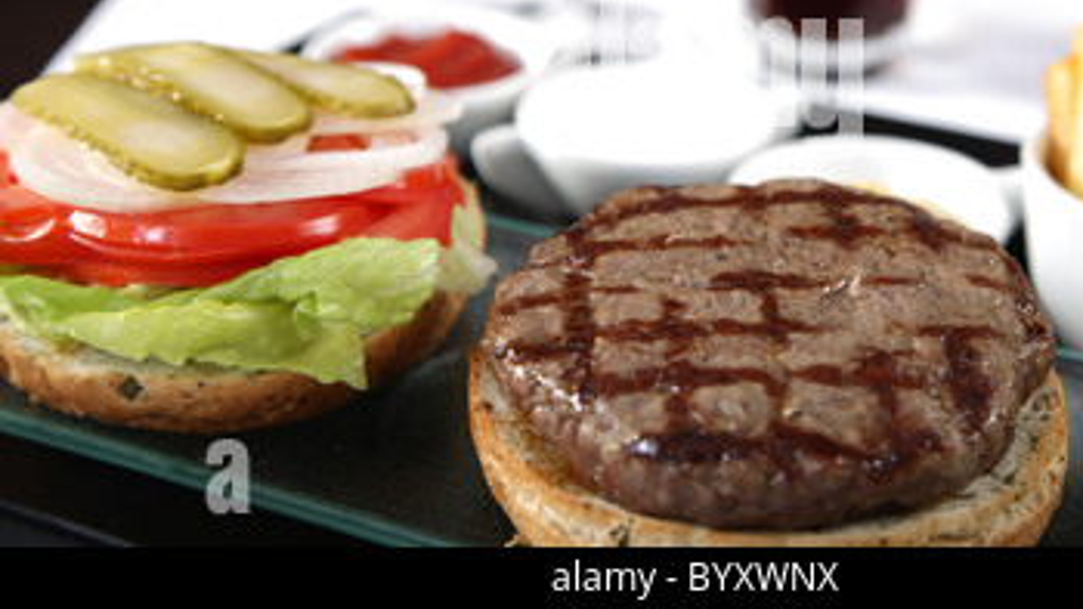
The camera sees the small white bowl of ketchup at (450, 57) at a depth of 67.3 cm.
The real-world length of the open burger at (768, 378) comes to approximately 12.3 cm.
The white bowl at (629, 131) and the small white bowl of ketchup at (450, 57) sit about 5.9 cm from each other.
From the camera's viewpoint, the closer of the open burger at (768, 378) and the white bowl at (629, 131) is the open burger.
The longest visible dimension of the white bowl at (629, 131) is 8.9 cm.
